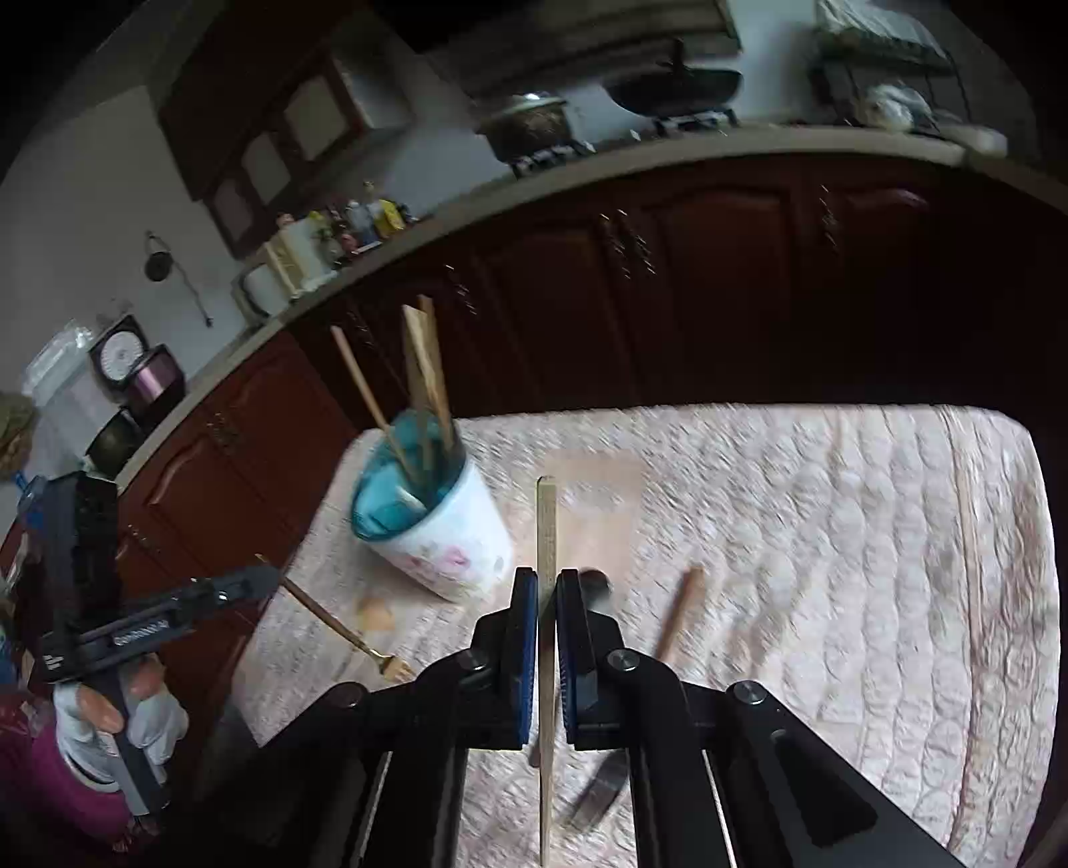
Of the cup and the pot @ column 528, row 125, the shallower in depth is the cup.
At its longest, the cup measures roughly 16.7 centimeters.
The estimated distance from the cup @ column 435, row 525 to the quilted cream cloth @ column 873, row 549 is 33.8 centimeters.
